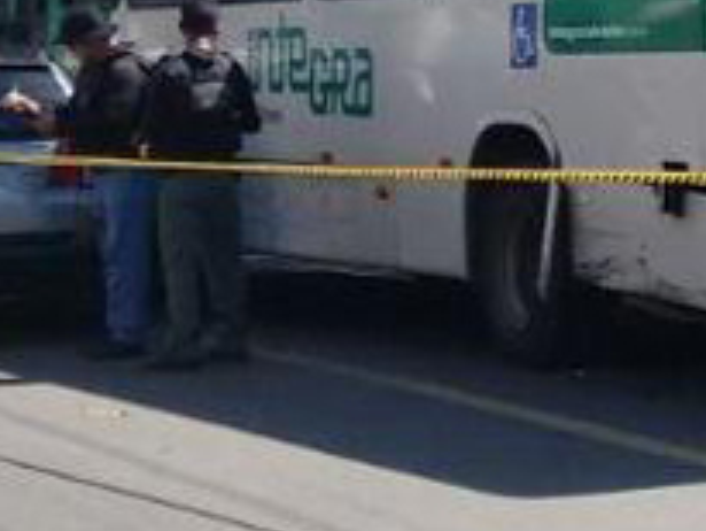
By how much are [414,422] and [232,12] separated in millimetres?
4467

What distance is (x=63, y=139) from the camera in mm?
12872

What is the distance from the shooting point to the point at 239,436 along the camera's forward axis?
10.0 m

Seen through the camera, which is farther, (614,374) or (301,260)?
(301,260)

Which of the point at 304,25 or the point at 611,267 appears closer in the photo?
the point at 611,267

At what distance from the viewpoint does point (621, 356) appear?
11866 mm

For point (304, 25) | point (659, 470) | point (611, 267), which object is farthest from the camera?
point (304, 25)

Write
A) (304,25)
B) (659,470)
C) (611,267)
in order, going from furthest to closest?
1. (304,25)
2. (611,267)
3. (659,470)

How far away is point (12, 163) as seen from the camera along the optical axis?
1314 cm

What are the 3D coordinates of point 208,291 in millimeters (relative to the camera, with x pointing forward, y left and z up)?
(12656, 759, -134)

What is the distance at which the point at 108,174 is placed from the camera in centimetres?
1249

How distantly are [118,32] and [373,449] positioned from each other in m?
6.36

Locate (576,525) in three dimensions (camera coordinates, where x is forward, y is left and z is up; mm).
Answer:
(7925, -752, -876)

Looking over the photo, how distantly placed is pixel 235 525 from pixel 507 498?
3.25ft

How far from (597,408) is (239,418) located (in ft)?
5.17

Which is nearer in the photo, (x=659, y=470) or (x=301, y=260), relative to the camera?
(x=659, y=470)

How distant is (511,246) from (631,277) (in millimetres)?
1103

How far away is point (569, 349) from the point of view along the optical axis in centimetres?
1140

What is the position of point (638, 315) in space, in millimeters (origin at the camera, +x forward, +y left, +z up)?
(13097, -1593, -283)

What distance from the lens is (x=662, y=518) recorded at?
7.96 meters

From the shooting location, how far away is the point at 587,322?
37.4 ft

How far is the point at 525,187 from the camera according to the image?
1152cm

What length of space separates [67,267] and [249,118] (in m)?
1.82
